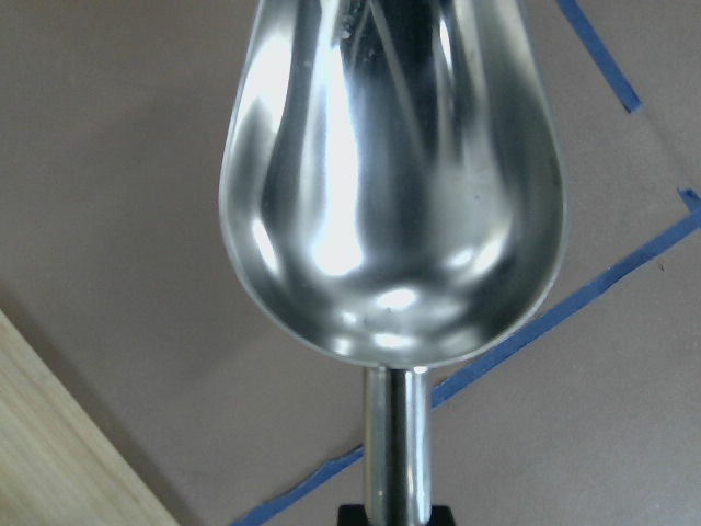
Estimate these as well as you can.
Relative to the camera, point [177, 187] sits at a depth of 27.5 cm.
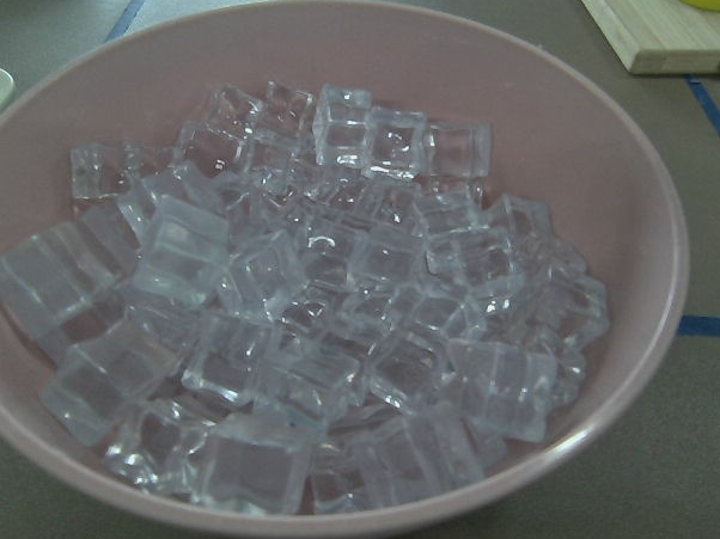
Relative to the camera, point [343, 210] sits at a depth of 21.2 cm.
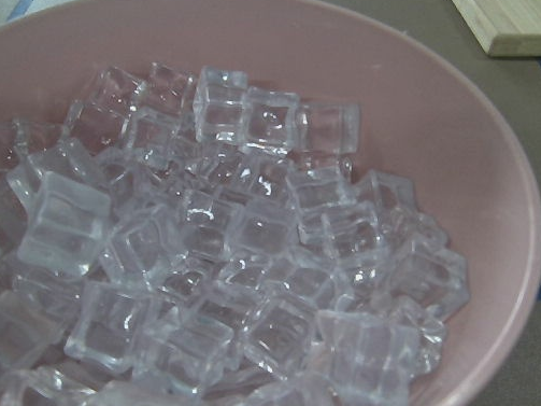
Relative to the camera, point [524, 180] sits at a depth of 16.0 cm.
